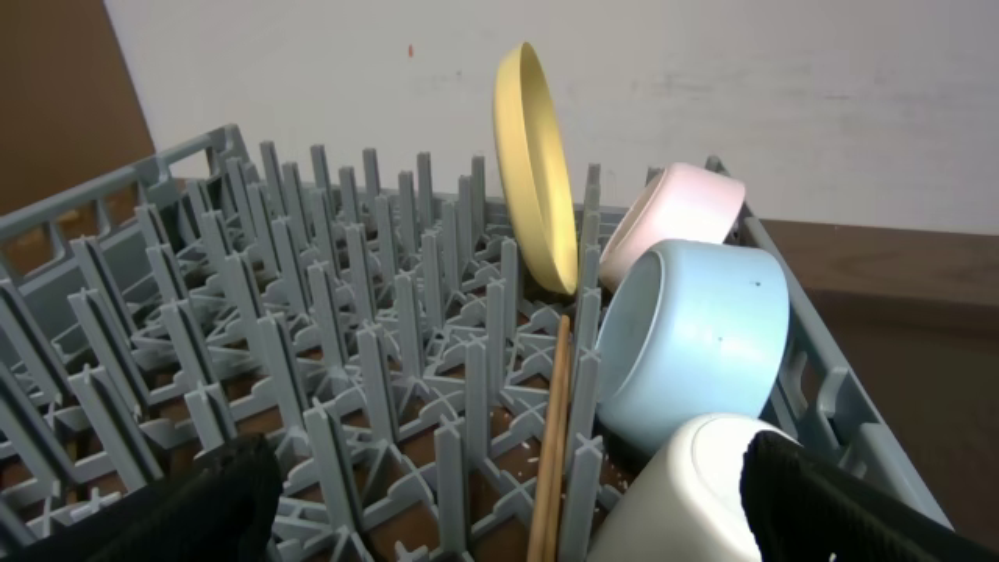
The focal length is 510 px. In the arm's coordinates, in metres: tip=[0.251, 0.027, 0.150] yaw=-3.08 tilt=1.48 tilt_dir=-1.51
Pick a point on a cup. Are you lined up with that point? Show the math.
Cup: pixel (704, 492)
Going straight down, the gripper lands: below the image
Gap right in the image ~ 0.064 m
Gap up in the image ~ 0.037 m
Image right, in the arm's axes = (cos(yaw), sin(yaw)) = (cos(-3.08), sin(-3.08)) = (-0.998, -0.062)
Image up, in the arm's axes = (-sin(yaw), cos(yaw)) = (0.062, -0.998)
Move = gap right * image right + gap up * image up = 0.064 * (-0.998, -0.062) + 0.037 * (0.062, -0.998) = (-0.062, -0.041) m
New position = tip + move = (0.251, 0.027) + (-0.062, -0.041) = (0.189, -0.014) m
Distance to move = sqrt((-0.062)**2 + (-0.041)**2) = 0.074 m
Lined up (within 0.02 m)? 0.074 >= 0.02, so no
